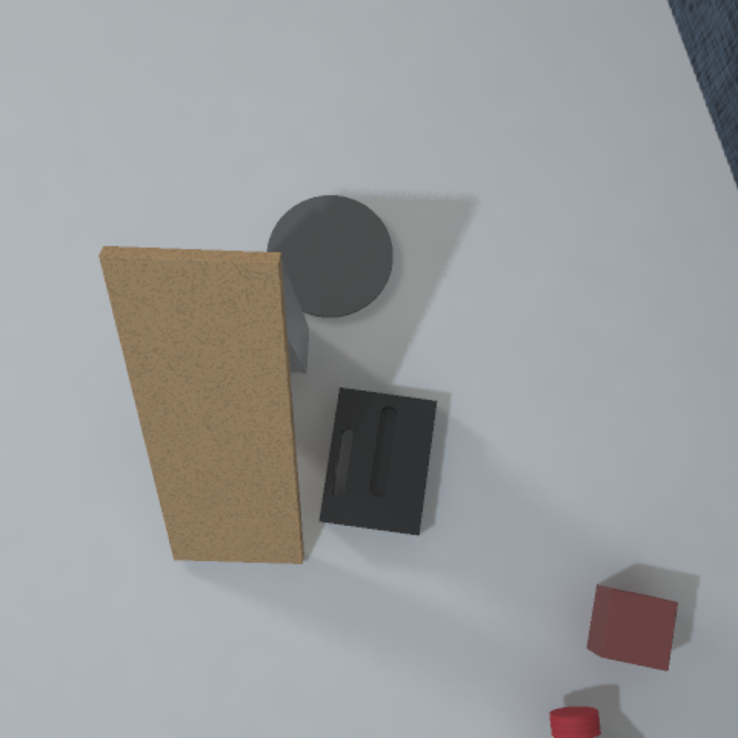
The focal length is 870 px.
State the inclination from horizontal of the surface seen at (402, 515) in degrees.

0

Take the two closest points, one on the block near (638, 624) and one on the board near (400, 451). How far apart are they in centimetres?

12.2

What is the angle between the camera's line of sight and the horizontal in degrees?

79

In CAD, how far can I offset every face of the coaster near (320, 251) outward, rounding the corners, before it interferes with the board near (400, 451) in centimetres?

5.2

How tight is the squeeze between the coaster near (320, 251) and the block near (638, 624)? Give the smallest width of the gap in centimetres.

24.3

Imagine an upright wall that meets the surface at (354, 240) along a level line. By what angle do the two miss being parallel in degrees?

90

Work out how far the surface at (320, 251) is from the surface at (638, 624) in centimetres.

32.2

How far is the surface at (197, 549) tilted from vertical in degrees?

38

